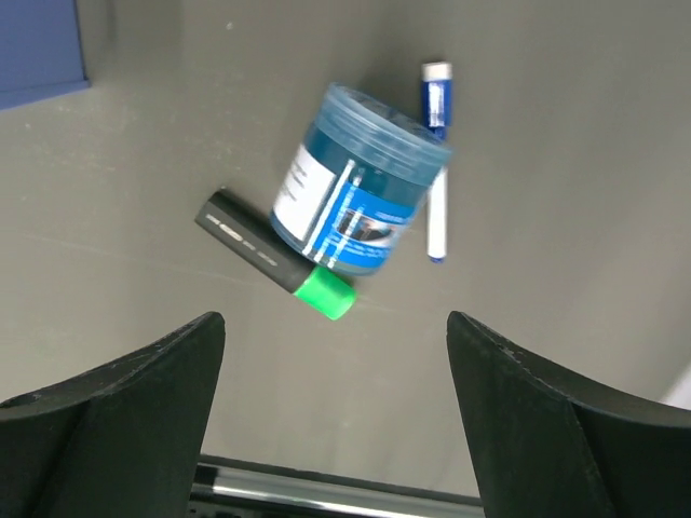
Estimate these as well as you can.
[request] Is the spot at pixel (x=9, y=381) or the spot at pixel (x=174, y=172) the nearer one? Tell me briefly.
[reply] The spot at pixel (x=174, y=172) is the nearer one.
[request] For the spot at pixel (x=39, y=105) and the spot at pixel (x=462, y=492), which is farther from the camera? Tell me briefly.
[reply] The more distant is the spot at pixel (x=462, y=492).
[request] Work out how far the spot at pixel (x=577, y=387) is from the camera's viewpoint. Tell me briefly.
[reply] I'd estimate 82 millimeters.
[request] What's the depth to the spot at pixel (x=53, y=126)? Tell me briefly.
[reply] Roughly 231 millimeters.
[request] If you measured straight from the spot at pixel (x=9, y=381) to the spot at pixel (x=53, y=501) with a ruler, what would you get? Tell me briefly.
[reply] approx 346 millimeters
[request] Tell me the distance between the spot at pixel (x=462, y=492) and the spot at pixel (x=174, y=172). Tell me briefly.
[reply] roughly 364 millimeters
